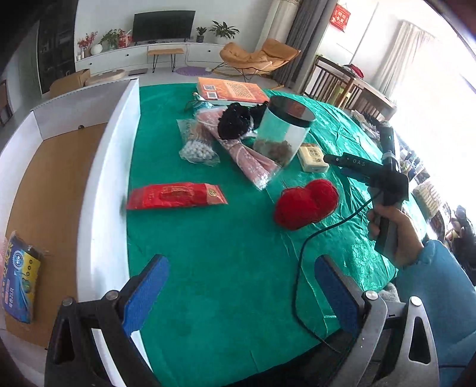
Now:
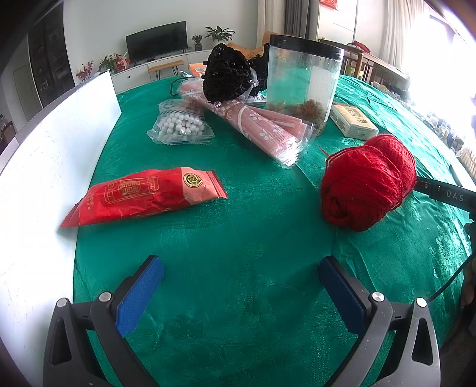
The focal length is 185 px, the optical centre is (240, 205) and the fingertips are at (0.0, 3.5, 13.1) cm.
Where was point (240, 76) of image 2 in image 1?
[243, 125]
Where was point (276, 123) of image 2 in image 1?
[258, 162]
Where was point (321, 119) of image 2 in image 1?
[288, 159]
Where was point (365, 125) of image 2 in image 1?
[318, 164]
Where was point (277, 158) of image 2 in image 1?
[255, 184]
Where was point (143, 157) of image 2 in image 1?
[170, 165]
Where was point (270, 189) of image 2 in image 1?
[249, 200]
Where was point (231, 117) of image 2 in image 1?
[232, 152]
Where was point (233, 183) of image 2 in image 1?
[229, 195]
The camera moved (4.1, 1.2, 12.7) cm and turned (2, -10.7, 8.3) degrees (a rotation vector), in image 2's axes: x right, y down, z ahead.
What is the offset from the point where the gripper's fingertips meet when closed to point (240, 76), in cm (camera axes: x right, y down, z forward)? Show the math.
Same point in image 1: (243, 125)
Lens distortion: too large to triangulate
Estimated depth ≈ 16.7 cm
Right of the camera ≈ -0.1 cm
Down from the camera ≈ -14.3 cm
Offset = (right, down, depth) - fingertips = (-0.1, -14.3, 16.7) - (0.0, 3.5, 13.1) = (-0.1, -17.8, 3.6) cm
Between the fingers? no
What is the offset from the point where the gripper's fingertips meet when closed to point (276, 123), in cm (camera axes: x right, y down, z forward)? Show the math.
Same point in image 1: (258, 162)
Lens distortion: too large to triangulate
Estimated depth ≈ 16.9 cm
Right of the camera ≈ 3.6 cm
Down from the camera ≈ -8.1 cm
Offset = (right, down, depth) - fingertips = (3.6, -8.1, 16.9) - (0.0, 3.5, 13.1) = (3.6, -11.6, 3.8) cm
Between the fingers? no
